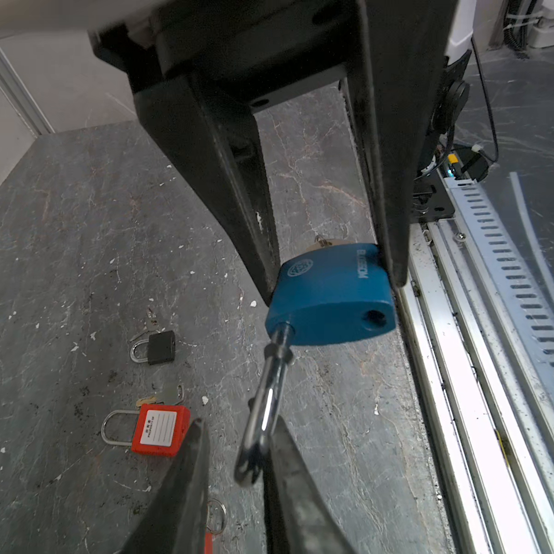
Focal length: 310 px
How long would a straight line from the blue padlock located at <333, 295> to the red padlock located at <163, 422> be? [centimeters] about 25.7 centimeters
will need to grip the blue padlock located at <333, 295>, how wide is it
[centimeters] about 3.6 centimeters
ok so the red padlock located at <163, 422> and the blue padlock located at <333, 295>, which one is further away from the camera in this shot the red padlock
